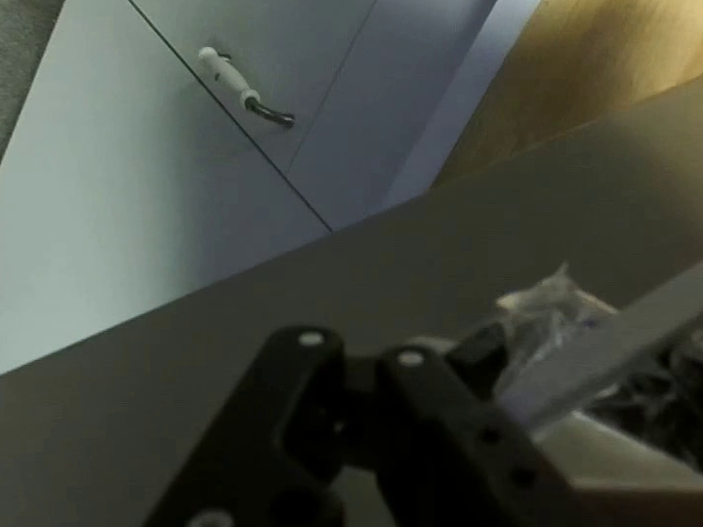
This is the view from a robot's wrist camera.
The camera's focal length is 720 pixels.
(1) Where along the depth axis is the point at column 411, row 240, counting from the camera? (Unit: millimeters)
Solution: 204 millimeters.
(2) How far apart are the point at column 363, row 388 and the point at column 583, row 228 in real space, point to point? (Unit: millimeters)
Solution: 107 millimeters.
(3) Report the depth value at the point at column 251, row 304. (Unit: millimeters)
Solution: 191 millimeters.
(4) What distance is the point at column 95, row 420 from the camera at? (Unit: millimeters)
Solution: 165 millimeters.
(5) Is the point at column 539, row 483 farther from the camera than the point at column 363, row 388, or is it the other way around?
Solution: The point at column 363, row 388.
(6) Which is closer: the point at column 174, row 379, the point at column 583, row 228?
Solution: The point at column 174, row 379.
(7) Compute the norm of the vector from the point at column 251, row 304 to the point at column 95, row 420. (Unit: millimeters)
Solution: 47 millimeters.
